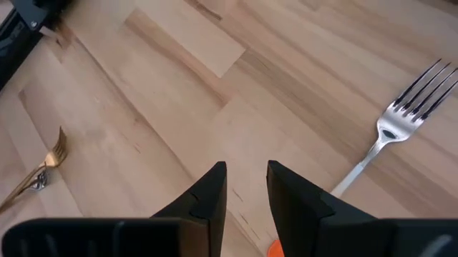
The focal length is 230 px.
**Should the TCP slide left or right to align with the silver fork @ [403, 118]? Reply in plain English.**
The silver fork @ [403, 118] is positioned to the gripper's right.

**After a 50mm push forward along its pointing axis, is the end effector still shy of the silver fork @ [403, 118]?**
yes

